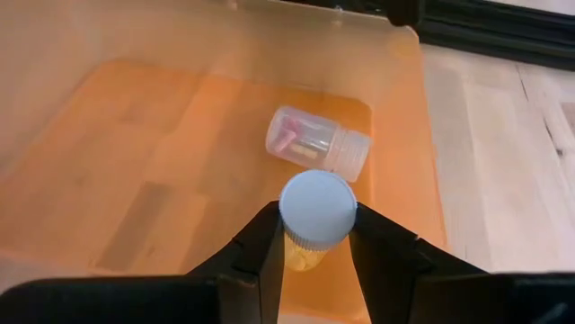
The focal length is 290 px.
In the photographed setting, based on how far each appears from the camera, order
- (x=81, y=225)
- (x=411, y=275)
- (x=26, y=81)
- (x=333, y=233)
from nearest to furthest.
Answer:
(x=411, y=275), (x=333, y=233), (x=81, y=225), (x=26, y=81)

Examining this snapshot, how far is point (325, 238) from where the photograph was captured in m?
0.09

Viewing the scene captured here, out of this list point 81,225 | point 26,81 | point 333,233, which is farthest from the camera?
point 26,81

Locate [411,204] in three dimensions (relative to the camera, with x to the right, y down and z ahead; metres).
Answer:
(0.079, 0.027, 0.190)

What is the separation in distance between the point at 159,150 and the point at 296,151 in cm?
9.4

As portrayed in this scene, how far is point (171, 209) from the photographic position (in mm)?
176

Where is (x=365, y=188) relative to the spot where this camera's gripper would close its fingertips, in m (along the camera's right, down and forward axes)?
(0.038, -0.001, 0.085)

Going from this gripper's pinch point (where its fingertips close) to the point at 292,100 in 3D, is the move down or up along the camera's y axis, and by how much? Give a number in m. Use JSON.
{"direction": "up", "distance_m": 0.069}

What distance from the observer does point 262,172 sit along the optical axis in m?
0.20

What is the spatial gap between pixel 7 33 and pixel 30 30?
1.5cm

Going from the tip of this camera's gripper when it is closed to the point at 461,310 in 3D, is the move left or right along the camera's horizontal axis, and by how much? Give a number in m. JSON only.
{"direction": "right", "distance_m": 0.016}

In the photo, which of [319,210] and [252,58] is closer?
[319,210]

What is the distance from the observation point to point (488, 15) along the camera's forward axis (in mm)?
305

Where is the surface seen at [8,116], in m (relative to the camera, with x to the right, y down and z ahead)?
(-0.180, -0.029, 0.183)

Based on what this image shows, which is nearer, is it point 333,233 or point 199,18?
point 333,233

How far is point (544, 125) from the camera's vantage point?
239 millimetres

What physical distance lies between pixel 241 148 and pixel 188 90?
73 millimetres

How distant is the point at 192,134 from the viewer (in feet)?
0.68

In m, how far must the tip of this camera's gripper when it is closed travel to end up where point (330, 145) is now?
0.08

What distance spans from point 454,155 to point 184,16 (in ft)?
0.73

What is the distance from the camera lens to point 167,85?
0.23 meters

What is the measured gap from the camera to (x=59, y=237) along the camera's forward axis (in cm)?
16.2

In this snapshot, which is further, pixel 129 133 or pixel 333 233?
pixel 129 133

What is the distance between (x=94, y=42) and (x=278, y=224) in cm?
24.0

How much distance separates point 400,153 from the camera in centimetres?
21.3

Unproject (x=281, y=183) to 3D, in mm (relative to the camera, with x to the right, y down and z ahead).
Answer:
(-7, 13, 192)

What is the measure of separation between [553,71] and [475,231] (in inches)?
8.44
